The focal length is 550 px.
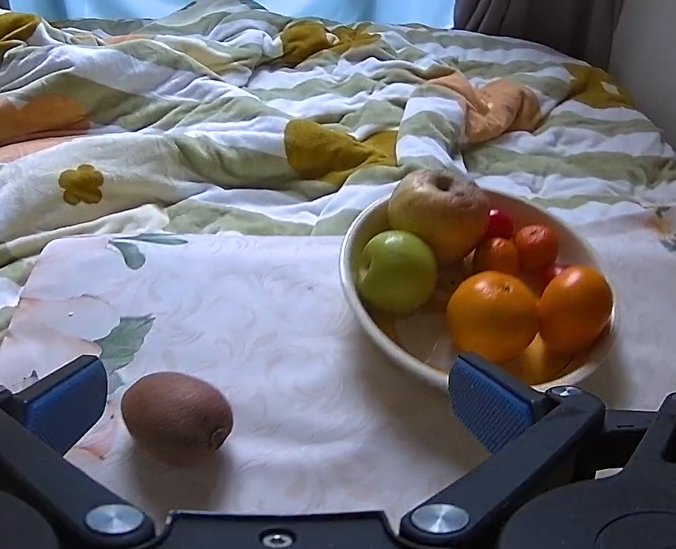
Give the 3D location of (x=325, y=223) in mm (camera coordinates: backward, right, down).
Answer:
(-673, -16, -62)

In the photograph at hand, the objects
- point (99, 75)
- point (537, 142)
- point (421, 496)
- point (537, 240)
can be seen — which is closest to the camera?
point (421, 496)

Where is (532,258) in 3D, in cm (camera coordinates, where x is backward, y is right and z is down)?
(-38.9, 14.4, -1.0)

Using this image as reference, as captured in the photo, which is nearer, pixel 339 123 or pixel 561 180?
pixel 561 180

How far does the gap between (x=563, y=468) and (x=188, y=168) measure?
73.5 cm

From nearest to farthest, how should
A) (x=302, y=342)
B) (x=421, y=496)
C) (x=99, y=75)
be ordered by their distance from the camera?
(x=421, y=496) < (x=302, y=342) < (x=99, y=75)

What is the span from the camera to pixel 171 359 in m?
0.333

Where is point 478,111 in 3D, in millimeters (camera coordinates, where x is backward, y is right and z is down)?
(-917, 251, -280)

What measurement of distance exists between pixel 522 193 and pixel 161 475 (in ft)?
2.314

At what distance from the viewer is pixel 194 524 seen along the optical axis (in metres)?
0.063

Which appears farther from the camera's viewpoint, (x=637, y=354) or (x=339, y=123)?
(x=339, y=123)

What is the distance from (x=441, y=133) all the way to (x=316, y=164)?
20.3 cm

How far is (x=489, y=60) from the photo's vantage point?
1.138 meters

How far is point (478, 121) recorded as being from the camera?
897 mm

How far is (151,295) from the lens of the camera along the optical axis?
0.370 m

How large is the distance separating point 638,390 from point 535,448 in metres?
0.316

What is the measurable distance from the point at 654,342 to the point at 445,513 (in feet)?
1.246

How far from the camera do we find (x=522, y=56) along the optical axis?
117.1cm

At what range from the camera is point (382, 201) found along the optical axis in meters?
0.403

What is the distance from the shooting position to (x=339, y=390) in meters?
0.329

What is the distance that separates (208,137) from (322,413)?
0.567m

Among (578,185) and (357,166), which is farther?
(578,185)

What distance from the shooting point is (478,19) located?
4.472ft
